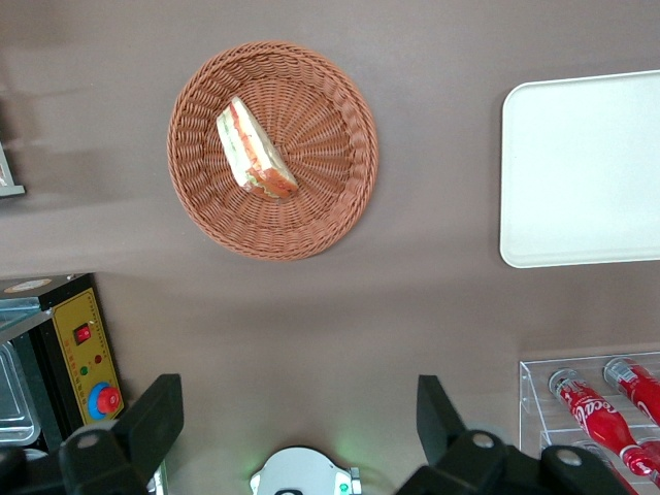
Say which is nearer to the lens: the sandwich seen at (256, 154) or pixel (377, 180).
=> sandwich seen at (256, 154)
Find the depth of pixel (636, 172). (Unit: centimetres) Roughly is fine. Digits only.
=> 57
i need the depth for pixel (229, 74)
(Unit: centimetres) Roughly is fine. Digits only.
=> 54
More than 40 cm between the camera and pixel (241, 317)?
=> yes
